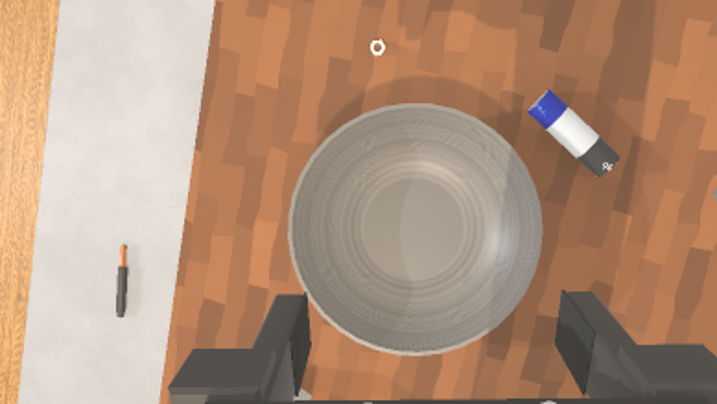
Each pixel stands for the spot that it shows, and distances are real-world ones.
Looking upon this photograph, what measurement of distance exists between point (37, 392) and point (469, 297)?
1.222ft

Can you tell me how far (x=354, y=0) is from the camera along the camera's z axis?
0.373 m

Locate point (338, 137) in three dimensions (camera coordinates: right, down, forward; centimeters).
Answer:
(-1.2, -4.3, 34.1)

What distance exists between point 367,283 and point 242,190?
4.75 inches

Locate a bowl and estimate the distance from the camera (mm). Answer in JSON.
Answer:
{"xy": [415, 229], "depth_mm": 373}

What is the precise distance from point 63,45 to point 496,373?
42.0 centimetres

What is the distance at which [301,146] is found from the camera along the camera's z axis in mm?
383

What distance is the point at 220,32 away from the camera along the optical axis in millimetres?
385

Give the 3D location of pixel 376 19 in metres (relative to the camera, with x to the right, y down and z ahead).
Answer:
(0.015, -0.131, 0.372)

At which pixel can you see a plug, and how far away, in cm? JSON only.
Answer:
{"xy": [122, 285], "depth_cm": 40.3}

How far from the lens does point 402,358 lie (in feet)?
1.260

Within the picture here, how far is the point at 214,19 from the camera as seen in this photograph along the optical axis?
38.5 cm

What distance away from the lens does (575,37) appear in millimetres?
356

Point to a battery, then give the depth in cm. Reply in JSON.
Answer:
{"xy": [574, 133], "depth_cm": 34.0}

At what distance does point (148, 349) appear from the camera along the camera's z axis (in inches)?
16.17

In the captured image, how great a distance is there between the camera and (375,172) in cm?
37.2
